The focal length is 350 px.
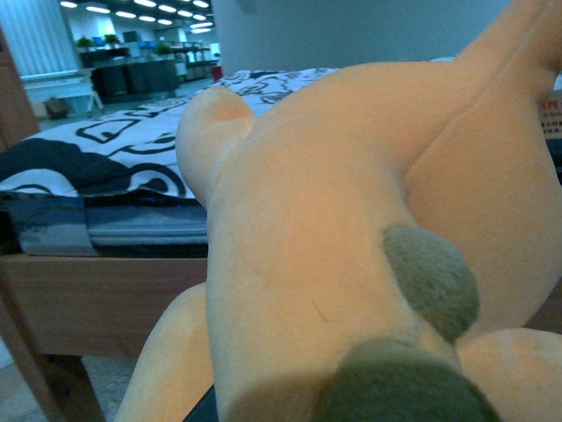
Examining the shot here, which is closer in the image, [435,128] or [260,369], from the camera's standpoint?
[260,369]

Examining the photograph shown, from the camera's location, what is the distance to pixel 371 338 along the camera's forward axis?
0.065 m

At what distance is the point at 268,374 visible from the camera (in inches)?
2.62

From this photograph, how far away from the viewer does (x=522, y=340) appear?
0.106 metres

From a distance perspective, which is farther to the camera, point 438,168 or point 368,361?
point 438,168

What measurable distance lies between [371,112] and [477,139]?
3.5cm

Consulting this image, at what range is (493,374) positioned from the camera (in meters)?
0.099

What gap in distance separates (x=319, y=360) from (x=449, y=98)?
0.088m

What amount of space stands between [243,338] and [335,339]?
20mm

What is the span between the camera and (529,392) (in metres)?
0.096

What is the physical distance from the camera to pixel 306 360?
6.5 cm

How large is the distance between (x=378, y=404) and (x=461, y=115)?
0.087 m

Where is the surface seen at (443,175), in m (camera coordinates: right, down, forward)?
(0.049, -0.012, 0.104)

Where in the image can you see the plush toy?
[334, 220]

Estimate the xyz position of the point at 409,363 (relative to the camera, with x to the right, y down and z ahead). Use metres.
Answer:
(0.023, 0.027, 0.062)

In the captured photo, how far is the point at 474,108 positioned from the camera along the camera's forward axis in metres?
0.107

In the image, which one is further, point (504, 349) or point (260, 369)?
point (504, 349)

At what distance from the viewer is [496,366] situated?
101mm
